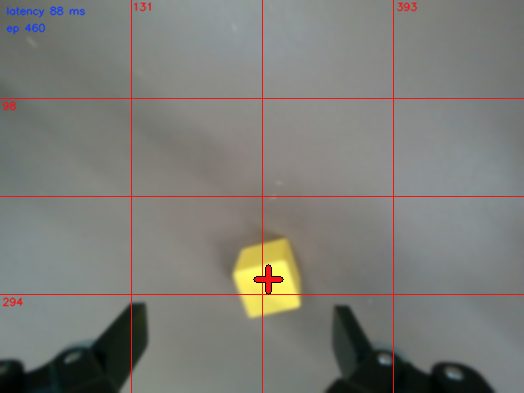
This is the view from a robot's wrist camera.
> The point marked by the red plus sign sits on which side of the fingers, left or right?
Right
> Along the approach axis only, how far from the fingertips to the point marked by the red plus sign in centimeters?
10.6 centimeters
